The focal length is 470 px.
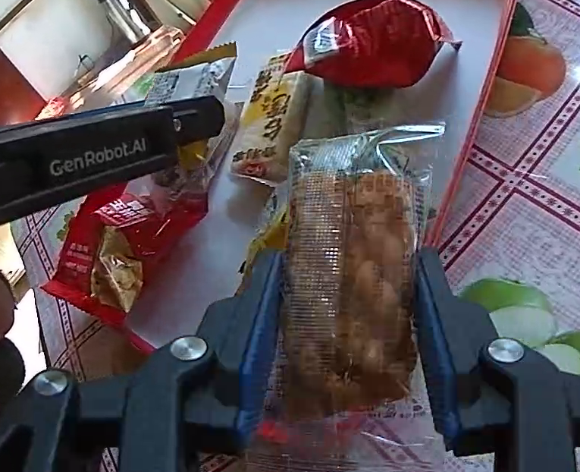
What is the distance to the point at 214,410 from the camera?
0.249 ft

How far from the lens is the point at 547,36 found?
217 millimetres

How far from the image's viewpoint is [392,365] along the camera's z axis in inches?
4.12

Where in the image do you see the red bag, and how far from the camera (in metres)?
(375, 41), 0.187 metres

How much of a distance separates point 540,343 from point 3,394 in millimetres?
197

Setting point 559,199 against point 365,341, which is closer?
point 365,341

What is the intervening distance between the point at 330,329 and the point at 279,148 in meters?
0.137

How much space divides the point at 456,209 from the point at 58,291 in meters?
0.207

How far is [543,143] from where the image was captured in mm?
196

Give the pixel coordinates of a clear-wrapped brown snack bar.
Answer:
[353, 282]

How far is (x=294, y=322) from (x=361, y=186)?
0.037m

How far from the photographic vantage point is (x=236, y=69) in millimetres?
293

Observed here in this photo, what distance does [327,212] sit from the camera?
11.5 cm

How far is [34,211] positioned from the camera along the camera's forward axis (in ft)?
0.349

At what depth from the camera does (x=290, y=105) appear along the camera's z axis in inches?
9.30

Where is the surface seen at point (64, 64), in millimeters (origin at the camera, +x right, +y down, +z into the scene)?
(-1050, -721, 1852)

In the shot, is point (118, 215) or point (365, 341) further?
point (118, 215)

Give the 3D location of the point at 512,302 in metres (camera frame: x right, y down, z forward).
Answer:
(0.088, 0.030, 0.172)

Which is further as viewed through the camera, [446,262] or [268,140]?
[268,140]
